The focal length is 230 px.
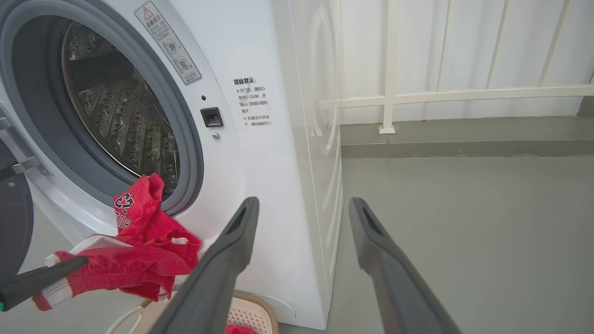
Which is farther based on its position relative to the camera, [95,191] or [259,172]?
[95,191]

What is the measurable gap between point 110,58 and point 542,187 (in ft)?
4.021

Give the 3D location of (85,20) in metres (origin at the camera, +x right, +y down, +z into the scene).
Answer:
(-0.212, -0.149, 0.224)

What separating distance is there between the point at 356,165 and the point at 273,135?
79.4 cm

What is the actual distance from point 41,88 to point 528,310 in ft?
3.104

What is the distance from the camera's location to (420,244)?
581 mm

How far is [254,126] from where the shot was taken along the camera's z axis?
0.734ft

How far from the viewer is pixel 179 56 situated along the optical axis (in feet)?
0.738

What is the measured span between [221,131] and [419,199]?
693 mm

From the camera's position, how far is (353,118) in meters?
1.043

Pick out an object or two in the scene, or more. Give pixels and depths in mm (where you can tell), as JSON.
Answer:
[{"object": "door", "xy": [11, 223]}, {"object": "white railing", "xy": [390, 92], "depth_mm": 908}]

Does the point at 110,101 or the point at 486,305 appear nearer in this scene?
the point at 486,305

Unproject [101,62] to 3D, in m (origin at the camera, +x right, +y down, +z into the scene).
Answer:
(-0.388, -0.208, 0.451)

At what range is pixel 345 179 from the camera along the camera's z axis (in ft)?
2.876

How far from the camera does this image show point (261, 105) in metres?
0.211

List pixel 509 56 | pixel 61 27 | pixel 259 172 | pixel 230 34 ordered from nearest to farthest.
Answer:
pixel 230 34 < pixel 259 172 < pixel 61 27 < pixel 509 56

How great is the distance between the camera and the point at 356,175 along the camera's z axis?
90.0 centimetres

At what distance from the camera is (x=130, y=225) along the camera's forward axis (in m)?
0.363
